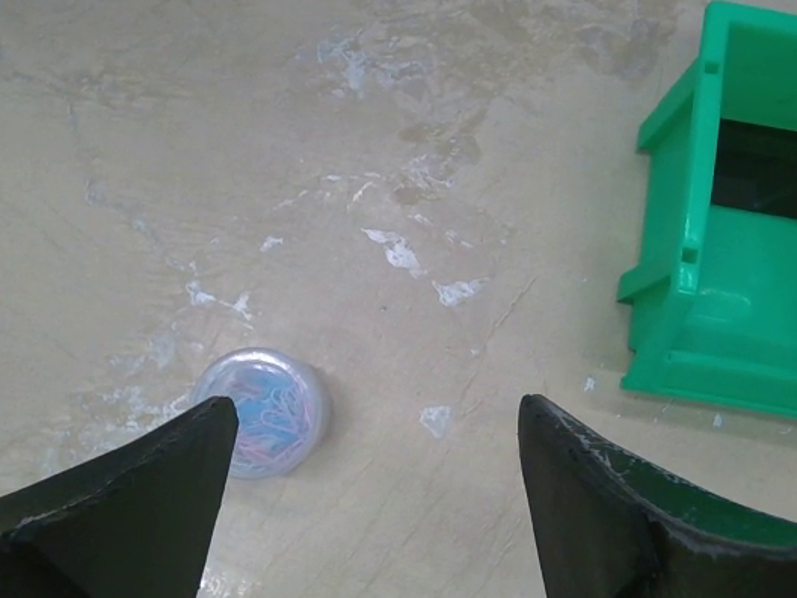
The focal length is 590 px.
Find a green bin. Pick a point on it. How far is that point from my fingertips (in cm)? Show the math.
Where the fingertips would meet: pixel (375, 409), depth ≈ 14.8 cm
Green bin: pixel (753, 290), depth ≈ 32.4 cm
Ahead = object depth − fingertip depth = 32.4 − 14.8 = 17.6 cm
Right of the fingertips ≈ 20.1 cm
Down from the fingertips ≈ -3.6 cm
Total distance = √(ahead² + right² + down²) = √(17.6² + 20.1² + (-3.6)²) = 27.0 cm
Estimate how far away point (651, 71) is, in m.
0.348
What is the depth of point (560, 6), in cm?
35.6
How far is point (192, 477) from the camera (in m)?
0.114
